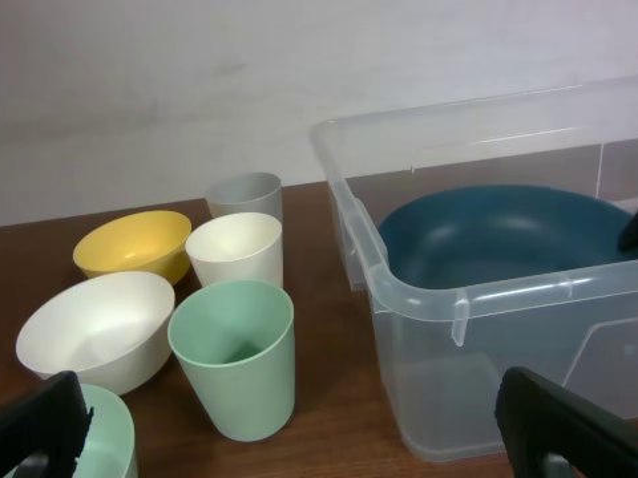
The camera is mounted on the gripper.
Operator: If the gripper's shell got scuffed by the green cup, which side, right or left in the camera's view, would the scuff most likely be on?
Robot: left
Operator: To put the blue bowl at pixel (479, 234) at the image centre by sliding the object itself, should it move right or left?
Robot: left
